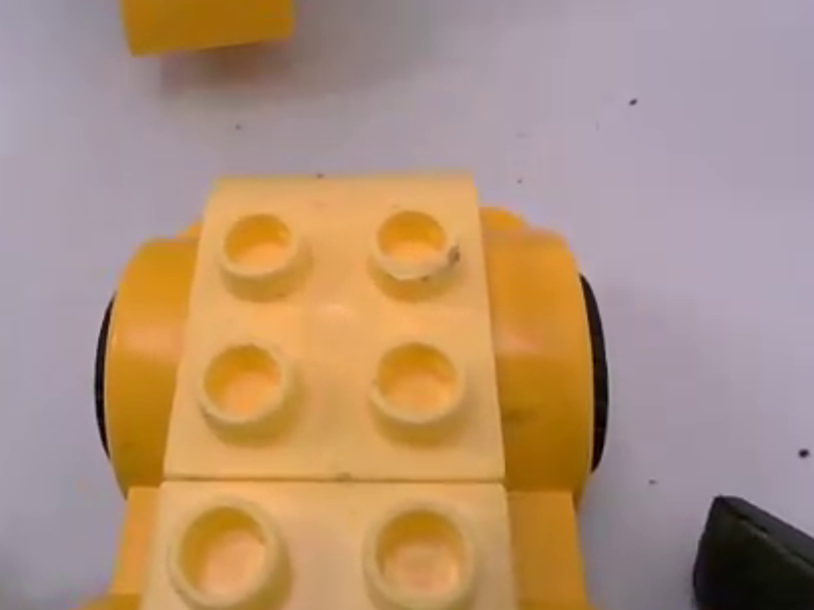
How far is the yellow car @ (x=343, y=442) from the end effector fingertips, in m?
approximately 0.027 metres
